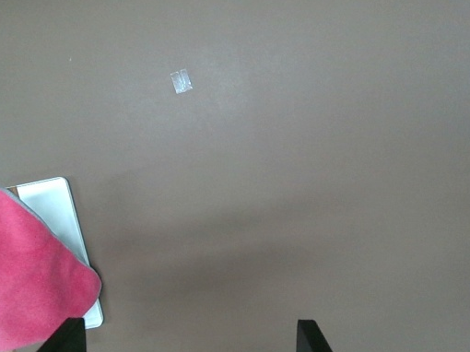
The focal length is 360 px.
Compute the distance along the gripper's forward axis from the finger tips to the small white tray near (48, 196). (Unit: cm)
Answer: 36.9 cm
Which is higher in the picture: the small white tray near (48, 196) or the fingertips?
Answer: the small white tray near (48, 196)
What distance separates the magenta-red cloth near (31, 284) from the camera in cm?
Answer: 43.6 cm
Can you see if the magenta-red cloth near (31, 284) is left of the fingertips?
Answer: yes
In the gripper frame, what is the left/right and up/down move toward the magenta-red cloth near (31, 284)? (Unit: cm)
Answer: 21.6 cm left and 7.6 cm down
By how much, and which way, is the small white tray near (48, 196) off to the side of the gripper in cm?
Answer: 24.0 cm left
